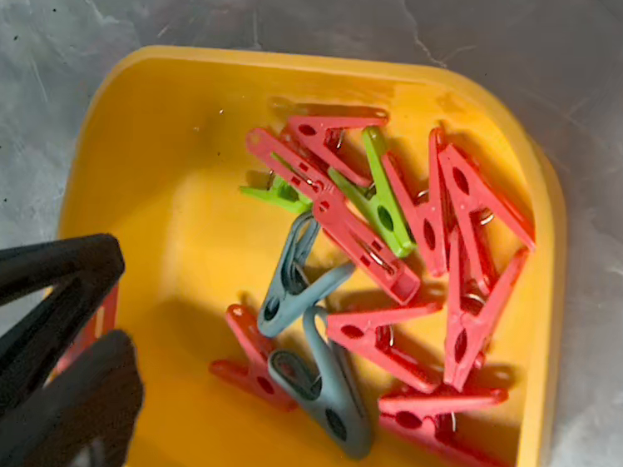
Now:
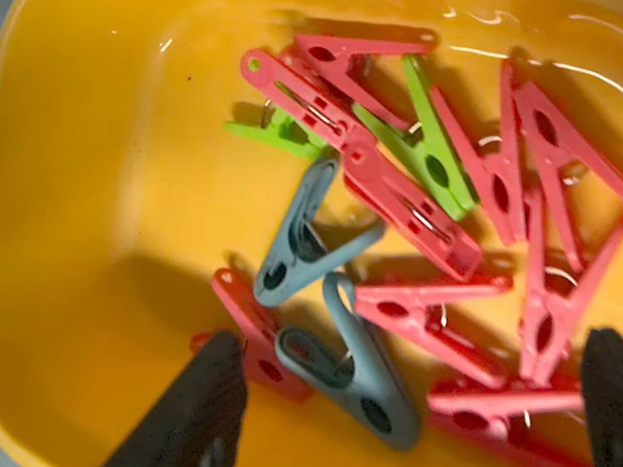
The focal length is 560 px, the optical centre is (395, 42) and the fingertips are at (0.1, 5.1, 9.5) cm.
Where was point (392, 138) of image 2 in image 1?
[355, 194]
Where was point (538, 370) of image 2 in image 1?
[456, 377]
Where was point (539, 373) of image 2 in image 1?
[457, 379]
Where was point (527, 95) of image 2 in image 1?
[449, 156]
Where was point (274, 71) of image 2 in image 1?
[272, 145]
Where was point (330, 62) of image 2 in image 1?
[313, 136]
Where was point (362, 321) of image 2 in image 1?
[330, 343]
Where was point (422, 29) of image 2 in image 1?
[377, 108]
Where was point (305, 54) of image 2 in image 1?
[295, 131]
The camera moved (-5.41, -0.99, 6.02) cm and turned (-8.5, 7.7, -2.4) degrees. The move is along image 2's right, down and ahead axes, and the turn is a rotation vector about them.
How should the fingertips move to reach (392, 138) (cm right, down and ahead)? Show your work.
Match in image 1: (355, 194)
Lens distortion: small
Without the rotation = (355, 194) rotated by (8.5, -7.7, 2.4) degrees = (276, 106)
Parallax in x = 276 - 392 = -116 px
Pixels from centre = 276 - 395 = -119 px
Depth = (focal length × move right - pixels from centre × move ahead) / parallax = (560 × (-5.41) - (-119) × 6.02) / (-116) = (-3029.6 - (-716.38)) / (-116) = -2313.22 / (-116) = 19.9 cm
Right of the camera ≈ -0.1 cm
Down from the camera ≈ 3.2 cm
From the fingertips = (right, down, depth) - fingertips = (-0.1, 3.2, 19.9) - (0.1, 5.1, 9.5) = (-0.2, -1.9, 10.4) cm
Would closing now pinch that exact spot? no
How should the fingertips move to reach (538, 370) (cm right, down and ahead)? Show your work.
Match in image 1: (456, 377)
Lens distortion: small
Without the rotation = (456, 377) rotated by (8.5, -7.7, 2.4) degrees = (367, 272)
Parallax in x = 367 - 538 = -171 px
Pixels from centre = 367 - 395 = -28 px
Depth = (focal length × move right - pixels from centre × move ahead) / parallax = (560 × (-5.41) - (-28) × 6.02) / (-171) = (-3029.6 - (-168.56)) / (-171) = -2861.04 / (-171) = 16.7 cm
Right of the camera ≈ 4.3 cm
Down from the camera ≈ 9.2 cm
From the fingertips = (right, down, depth) - fingertips = (4.3, 9.2, 16.7) - (0.1, 5.1, 9.5) = (4.2, 4.1, 7.2) cm
Would closing now pinch that exact spot? no
